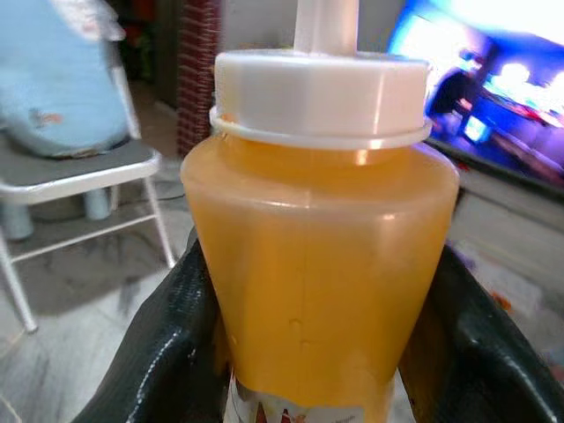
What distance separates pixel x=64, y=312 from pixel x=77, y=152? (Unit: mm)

Just about 446 mm.

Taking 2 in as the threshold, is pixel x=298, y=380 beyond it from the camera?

Yes.

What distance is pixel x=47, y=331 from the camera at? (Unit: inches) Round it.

Somewhere near 36 in.

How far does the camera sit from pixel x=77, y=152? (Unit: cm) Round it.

Roughly 88 cm.

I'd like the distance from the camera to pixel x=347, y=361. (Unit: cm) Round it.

6 cm or so.

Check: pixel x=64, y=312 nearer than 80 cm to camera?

No.

